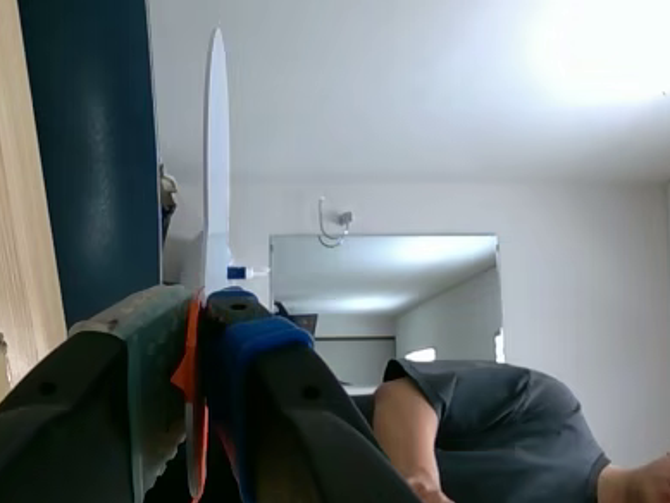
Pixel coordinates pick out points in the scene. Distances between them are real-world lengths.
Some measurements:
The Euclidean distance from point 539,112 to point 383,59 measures 0.65 m.
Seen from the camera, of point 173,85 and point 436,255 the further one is point 436,255.
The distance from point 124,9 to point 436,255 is 2.53 m.
